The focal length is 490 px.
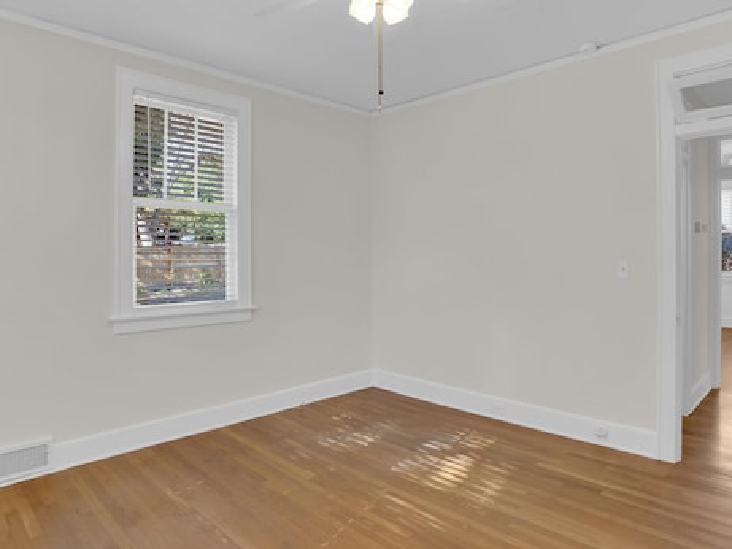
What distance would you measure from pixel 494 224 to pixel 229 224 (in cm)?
210

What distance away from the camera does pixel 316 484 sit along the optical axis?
2.81 metres

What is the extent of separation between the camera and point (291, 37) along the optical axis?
3.06 metres

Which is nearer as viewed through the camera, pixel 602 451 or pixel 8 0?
pixel 8 0

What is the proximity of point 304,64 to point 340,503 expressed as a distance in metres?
2.92

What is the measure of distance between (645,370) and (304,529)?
2.32m

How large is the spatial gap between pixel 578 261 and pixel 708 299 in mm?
2127

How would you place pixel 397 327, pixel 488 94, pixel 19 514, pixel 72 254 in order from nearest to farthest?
pixel 19 514 < pixel 72 254 < pixel 488 94 < pixel 397 327

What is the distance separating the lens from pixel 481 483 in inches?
111

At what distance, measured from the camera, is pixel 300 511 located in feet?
8.28

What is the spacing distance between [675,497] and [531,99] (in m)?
2.71

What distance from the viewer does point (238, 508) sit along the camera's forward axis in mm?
2543

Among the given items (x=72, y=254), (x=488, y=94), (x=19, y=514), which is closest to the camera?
(x=19, y=514)

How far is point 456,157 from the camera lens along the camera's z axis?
4.12 m

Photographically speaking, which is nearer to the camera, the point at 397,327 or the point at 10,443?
the point at 10,443

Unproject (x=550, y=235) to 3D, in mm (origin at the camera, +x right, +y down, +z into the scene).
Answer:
(1350, -290, 3603)

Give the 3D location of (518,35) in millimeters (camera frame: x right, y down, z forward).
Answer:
(967, -1522, 3080)

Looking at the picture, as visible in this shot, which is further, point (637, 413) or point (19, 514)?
point (637, 413)

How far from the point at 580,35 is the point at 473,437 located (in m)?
2.77

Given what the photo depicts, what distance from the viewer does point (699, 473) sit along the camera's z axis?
2.94m

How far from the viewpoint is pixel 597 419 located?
11.1ft

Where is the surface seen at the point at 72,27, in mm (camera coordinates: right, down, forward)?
(-1798, -1512, 2902)

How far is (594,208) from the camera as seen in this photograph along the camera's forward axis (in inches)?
133
